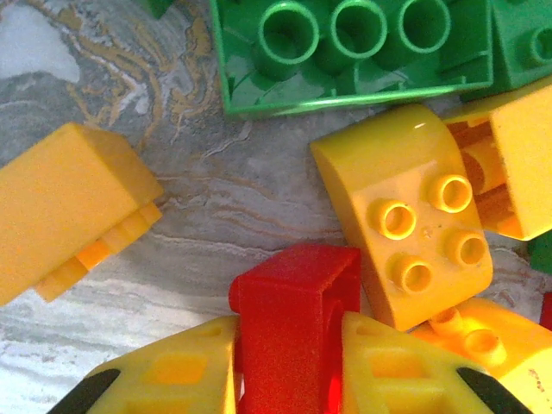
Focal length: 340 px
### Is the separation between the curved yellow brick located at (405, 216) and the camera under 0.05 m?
No.

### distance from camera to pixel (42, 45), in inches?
3.3 in.

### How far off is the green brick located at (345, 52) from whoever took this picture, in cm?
7.5 cm.

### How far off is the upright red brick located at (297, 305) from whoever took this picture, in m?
0.068 m.

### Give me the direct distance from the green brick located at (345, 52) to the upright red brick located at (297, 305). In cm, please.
5.6 cm.

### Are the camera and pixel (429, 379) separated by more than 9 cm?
No.

